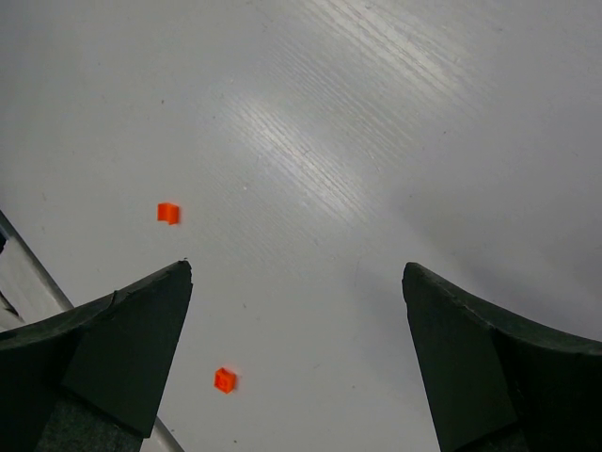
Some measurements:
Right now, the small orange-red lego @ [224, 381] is 22.3 cm from the gripper tips.
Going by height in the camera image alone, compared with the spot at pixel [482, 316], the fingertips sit higher.
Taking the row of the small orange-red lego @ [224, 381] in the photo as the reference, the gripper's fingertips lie above it.
